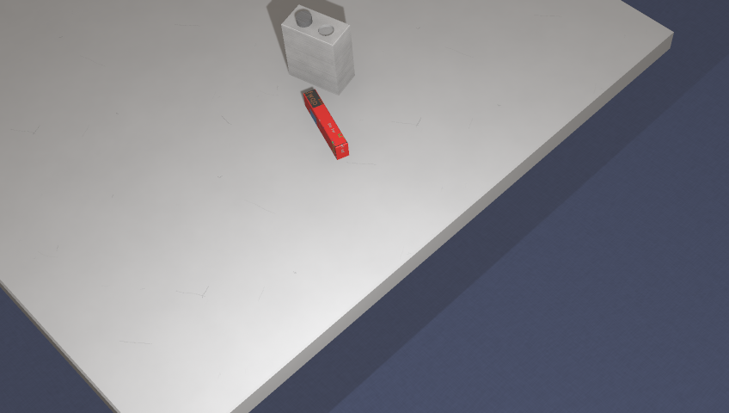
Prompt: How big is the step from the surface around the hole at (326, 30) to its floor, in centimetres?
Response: around 0.4 cm

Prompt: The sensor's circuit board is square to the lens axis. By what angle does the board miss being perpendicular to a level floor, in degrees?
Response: around 54°

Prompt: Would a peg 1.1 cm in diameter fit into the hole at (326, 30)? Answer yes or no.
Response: yes

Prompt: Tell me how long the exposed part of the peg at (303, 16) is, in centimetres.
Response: around 0.8 cm

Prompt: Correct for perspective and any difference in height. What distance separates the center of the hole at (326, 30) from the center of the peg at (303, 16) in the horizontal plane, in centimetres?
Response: around 2.7 cm

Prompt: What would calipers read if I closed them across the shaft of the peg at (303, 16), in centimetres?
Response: around 1.7 cm

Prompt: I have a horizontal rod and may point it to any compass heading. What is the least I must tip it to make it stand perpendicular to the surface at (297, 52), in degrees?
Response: around 0°

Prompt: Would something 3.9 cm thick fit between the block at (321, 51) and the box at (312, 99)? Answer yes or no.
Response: no

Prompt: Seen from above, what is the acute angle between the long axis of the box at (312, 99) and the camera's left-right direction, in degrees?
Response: around 65°

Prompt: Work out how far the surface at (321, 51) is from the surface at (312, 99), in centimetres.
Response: around 5.3 cm

